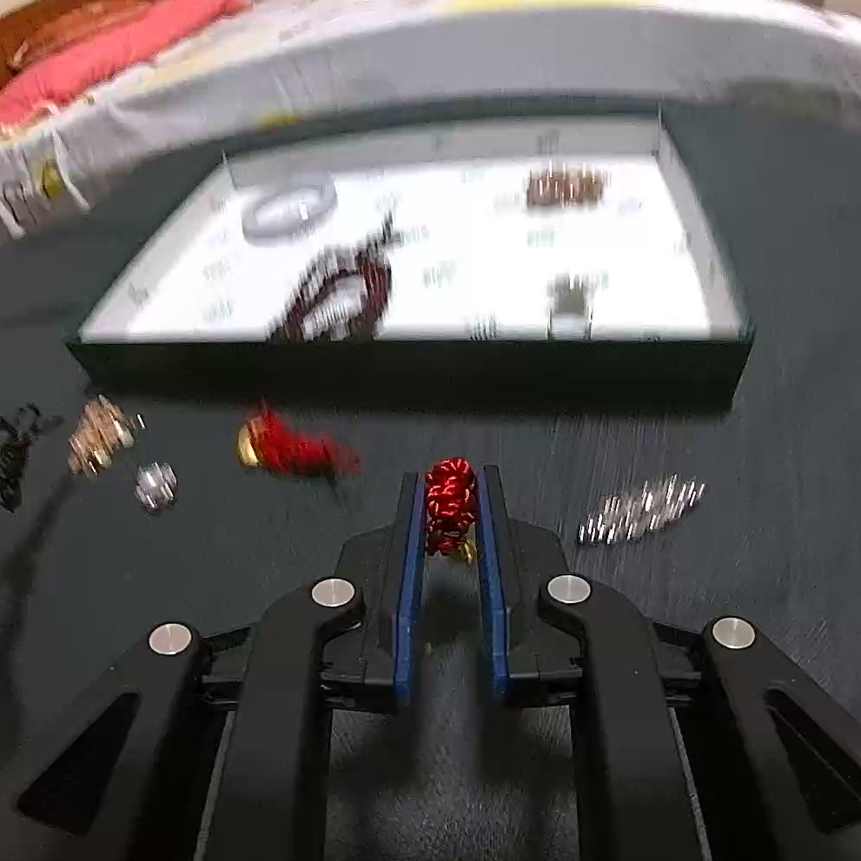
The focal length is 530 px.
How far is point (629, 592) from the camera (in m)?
0.15
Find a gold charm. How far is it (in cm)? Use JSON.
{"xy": [293, 453], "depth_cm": 19.5}
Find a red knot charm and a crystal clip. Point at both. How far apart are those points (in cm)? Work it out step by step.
Red knot charm: at (451, 500), depth ≈ 12.2 cm
Crystal clip: at (640, 509), depth ≈ 16.2 cm
Gap across the image ≈ 6.4 cm
Depth gap = 16.2 − 12.2 = 4.0 cm
Distance = √(gap across the image² + depth gap²) = √(6.4² + 4.0²) = 7.5 cm
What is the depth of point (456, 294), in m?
0.26
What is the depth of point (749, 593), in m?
0.14
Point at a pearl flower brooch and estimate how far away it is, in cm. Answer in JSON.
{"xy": [155, 485], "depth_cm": 19.7}
